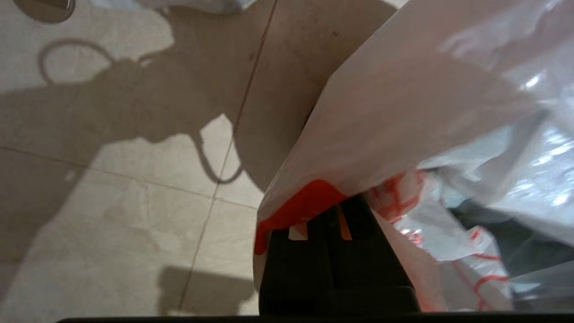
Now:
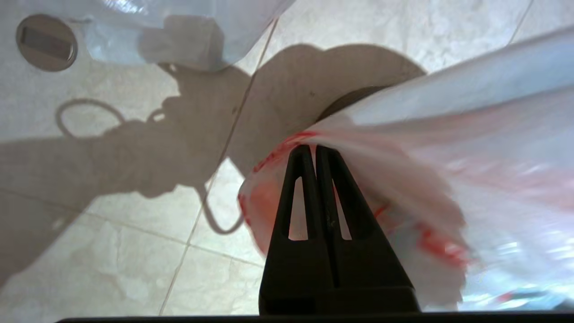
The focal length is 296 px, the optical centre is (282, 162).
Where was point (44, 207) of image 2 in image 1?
[70, 168]
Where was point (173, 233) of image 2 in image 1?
[198, 188]
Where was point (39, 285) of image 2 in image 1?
[79, 241]
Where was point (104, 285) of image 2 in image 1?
[138, 240]
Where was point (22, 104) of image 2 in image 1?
[28, 62]
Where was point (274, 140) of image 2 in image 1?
[295, 87]
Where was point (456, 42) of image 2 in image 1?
out of view
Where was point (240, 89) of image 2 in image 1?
[256, 33]
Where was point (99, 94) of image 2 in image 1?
[106, 47]
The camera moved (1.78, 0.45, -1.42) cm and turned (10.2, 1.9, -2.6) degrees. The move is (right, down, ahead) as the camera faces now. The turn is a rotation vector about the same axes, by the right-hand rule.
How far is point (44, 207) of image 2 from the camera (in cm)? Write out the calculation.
Match in image 1: (70, 168)
Lens distortion: small
Without the rotation = (70, 168) rotated by (-10.2, -1.9, 2.6) degrees = (50, 212)
Shift in x = 50 - 44 = 6 px, too small to triangulate
Estimated depth ≈ 37.4 cm
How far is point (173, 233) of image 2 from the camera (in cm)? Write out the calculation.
Match in image 1: (198, 188)
Lens distortion: small
Without the rotation = (198, 188) rotated by (-10.2, -1.9, 2.6) degrees = (182, 239)
Shift in x = 182 - 173 = 9 px, too small to triangulate
Estimated depth ≈ 40.4 cm
